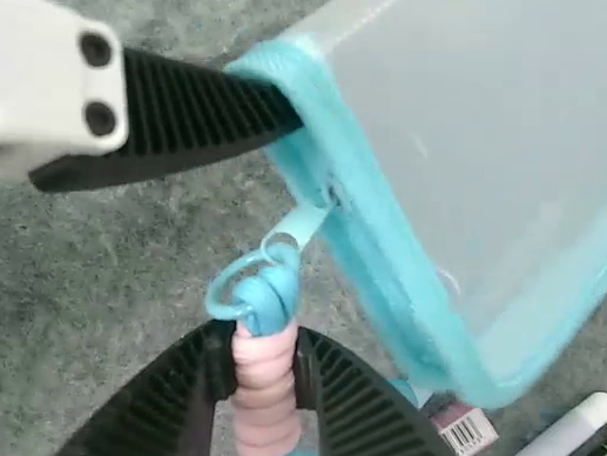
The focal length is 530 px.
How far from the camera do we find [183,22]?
0.202 metres

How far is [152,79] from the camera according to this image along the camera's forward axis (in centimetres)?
10.7

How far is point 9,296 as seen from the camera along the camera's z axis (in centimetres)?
20.2

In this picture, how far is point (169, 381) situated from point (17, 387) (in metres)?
0.138

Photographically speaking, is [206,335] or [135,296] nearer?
[206,335]

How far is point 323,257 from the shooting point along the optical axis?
0.708 ft

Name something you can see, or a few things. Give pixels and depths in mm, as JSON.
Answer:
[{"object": "white pen", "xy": [553, 451], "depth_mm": 236}]

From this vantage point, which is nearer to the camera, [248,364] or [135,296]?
[248,364]

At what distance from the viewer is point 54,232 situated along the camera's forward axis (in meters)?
0.203

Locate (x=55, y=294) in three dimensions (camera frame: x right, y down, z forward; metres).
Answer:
(-0.097, 0.026, 0.204)

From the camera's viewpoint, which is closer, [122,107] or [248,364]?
[122,107]

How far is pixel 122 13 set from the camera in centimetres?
19.9

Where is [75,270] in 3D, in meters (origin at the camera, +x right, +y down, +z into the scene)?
(-0.089, 0.017, 0.205)

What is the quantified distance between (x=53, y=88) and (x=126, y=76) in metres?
0.020

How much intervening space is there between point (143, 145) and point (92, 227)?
114mm

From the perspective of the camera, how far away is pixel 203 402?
10.6cm

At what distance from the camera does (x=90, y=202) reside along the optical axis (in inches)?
8.01
